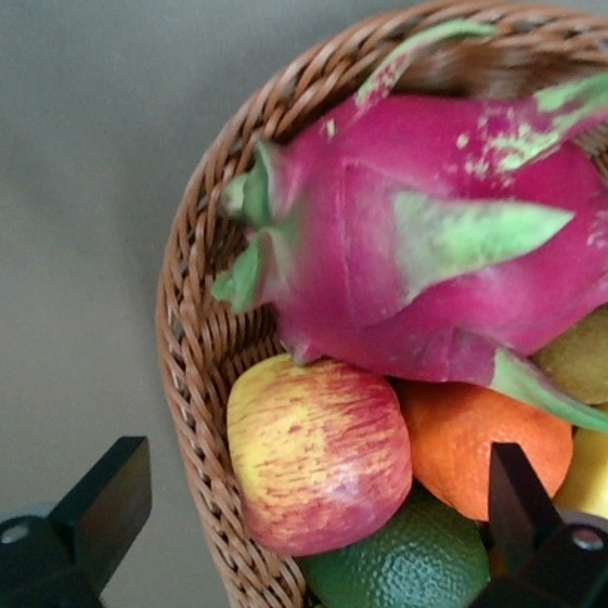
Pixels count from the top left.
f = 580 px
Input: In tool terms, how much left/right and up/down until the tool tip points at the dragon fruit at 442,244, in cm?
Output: 3.2 cm to the right / 6.7 cm up.
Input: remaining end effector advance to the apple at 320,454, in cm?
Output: 1.9 cm.
